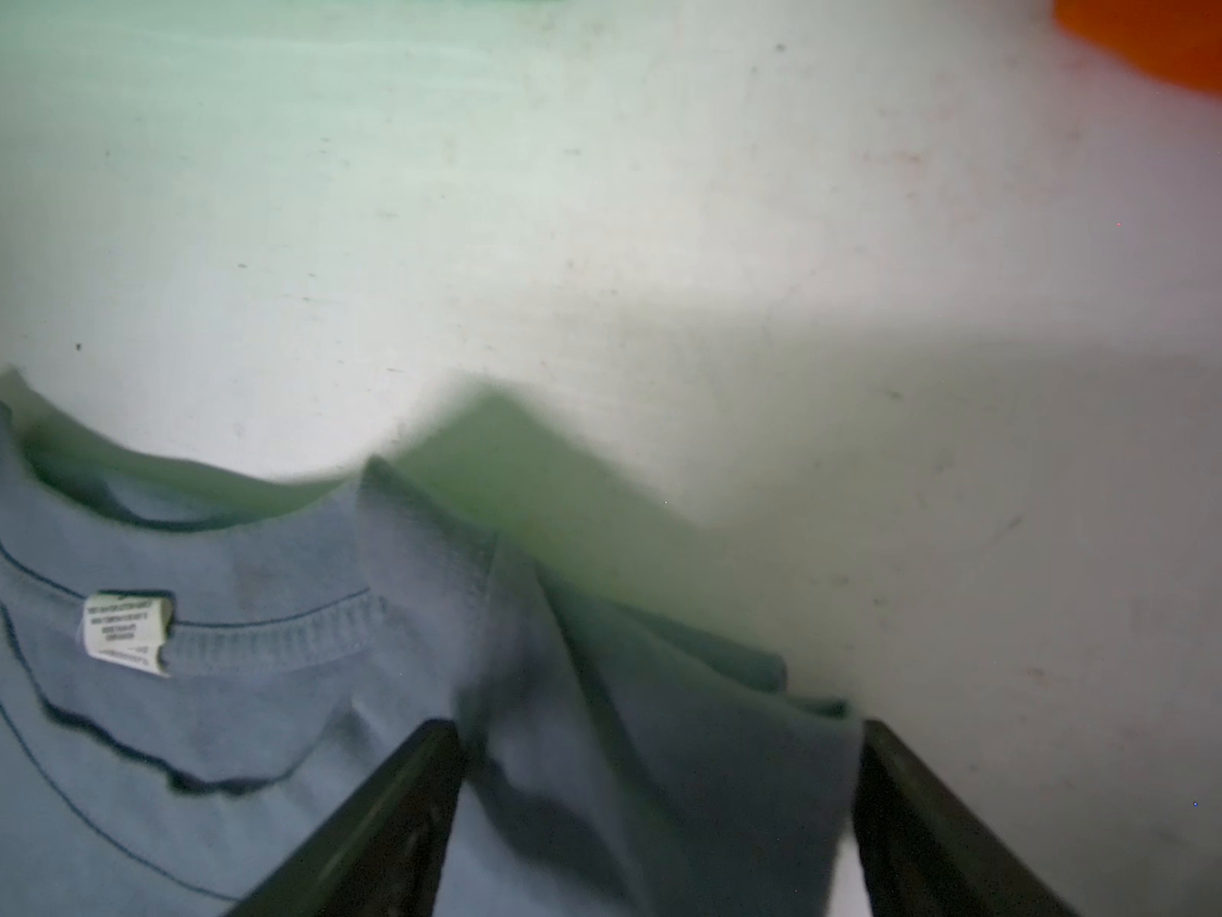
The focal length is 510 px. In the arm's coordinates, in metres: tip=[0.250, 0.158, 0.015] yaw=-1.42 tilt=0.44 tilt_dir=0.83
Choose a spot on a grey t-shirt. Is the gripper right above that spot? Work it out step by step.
Grey t-shirt: at (119, 791)
Where the gripper would land: (644, 749)
Error right in the picture: about -0.141 m
Error up in the picture: about -0.037 m
Picture right, in the arm's axes = (cos(yaw), sin(yaw)) = (cos(-1.42), sin(-1.42)) = (0.150, -0.989)
Picture up, in the arm's axes = (-sin(yaw), cos(yaw)) = (0.989, 0.150)
Move = error right * picture right + error up * picture up = -0.141 * (0.150, -0.989) + (-0.037) * (0.989, 0.150) = (-0.058, 0.134) m
New position = tip + move = (0.250, 0.158) + (-0.058, 0.134) = (0.192, 0.292) m
Distance to move = sqrt((-0.058)^2 + 0.134^2) = 0.146 m
Lined up (within 0.02 m)? 0.146 >= 0.02, so no
